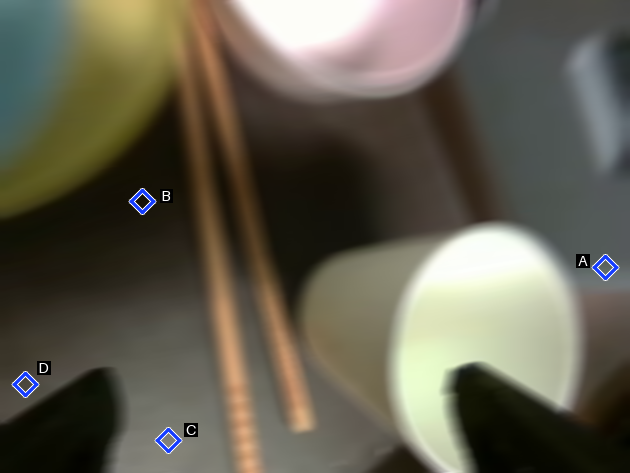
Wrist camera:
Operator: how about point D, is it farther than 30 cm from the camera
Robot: Nope.
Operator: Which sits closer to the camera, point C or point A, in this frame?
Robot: Point C sits closer.
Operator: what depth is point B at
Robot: The depth is 16.4 cm.
